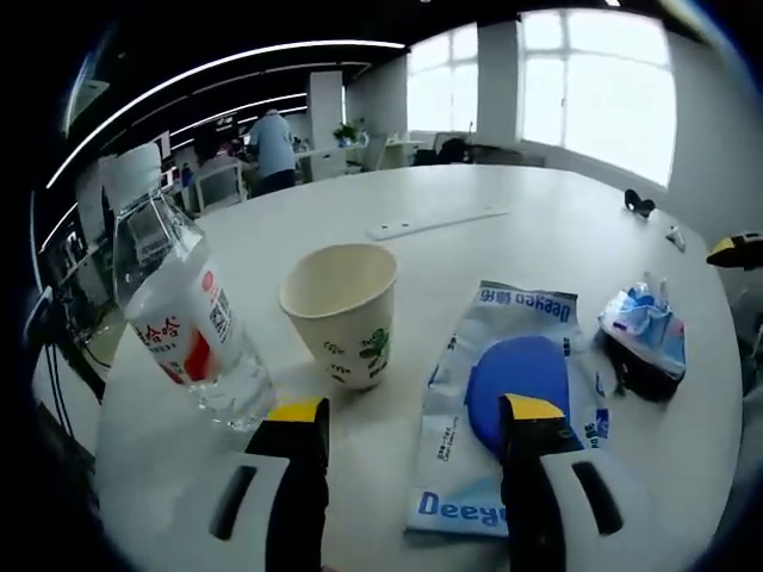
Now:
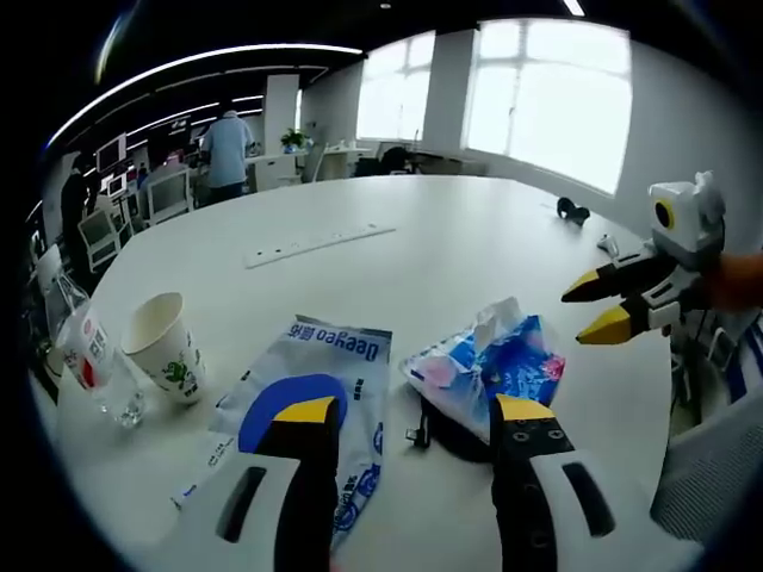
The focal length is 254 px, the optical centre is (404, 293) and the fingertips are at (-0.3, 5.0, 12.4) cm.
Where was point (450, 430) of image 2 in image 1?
[638, 374]
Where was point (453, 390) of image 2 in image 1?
[647, 336]
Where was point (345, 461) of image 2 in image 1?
[576, 412]
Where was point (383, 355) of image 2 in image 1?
[573, 316]
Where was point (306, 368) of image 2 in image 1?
[514, 331]
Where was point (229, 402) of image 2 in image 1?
[443, 375]
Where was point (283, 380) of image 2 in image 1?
[497, 345]
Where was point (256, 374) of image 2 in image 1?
[464, 341]
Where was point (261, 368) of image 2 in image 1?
[466, 335]
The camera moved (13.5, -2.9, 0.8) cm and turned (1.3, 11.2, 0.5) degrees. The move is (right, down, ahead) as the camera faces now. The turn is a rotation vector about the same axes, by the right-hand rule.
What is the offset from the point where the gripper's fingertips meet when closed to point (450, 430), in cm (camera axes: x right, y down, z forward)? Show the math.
Same point in image 1: (638, 374)
Lens distortion: too large to triangulate
Estimated depth ≈ 16.4 cm
Right of the camera ≈ 3.3 cm
Down from the camera ≈ 10.0 cm
From the fingertips = (right, down, depth) − fingertips = (3.3, 10.0, 16.4) − (-0.3, 5.0, 12.4) = (3.6, 5.0, 4.0) cm
Between the fingers? no
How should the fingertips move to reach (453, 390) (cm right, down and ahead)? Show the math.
Same point in image 1: (647, 336)
Lens distortion: too large to triangulate
Estimated depth ≈ 15.8 cm
Right of the camera ≈ 3.2 cm
Down from the camera ≈ 6.5 cm
From the fingertips = (right, down, depth) − fingertips = (3.2, 6.5, 15.8) − (-0.3, 5.0, 12.4) = (3.5, 1.5, 3.4) cm
Between the fingers? no
